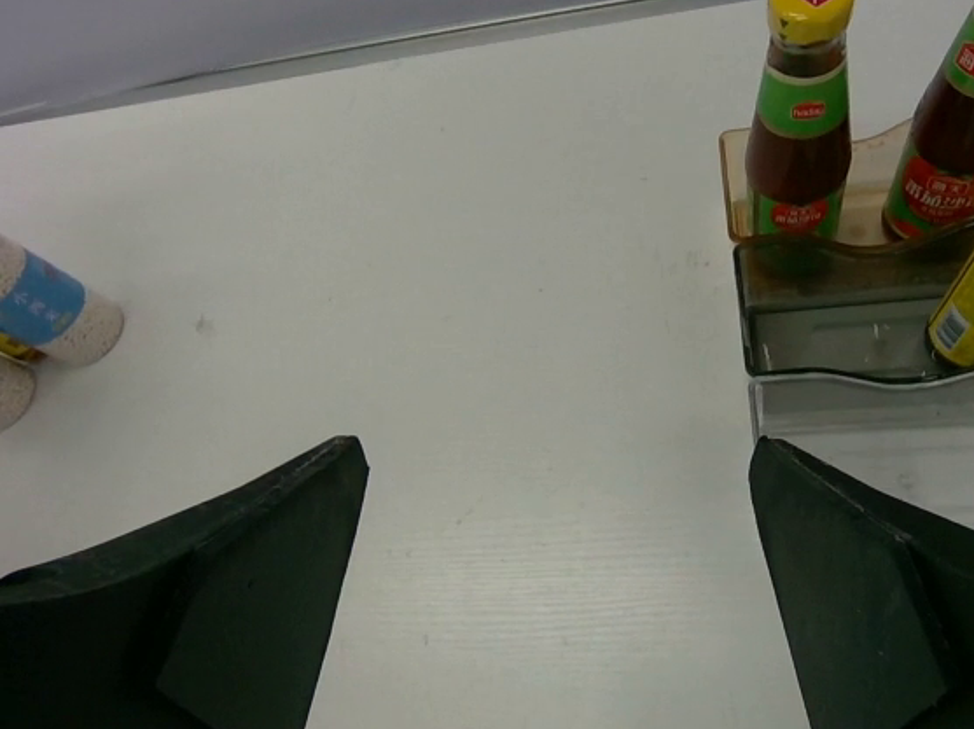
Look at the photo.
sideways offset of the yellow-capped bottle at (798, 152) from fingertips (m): 0.113 right
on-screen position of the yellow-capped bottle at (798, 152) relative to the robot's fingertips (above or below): above
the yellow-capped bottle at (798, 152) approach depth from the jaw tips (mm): 200
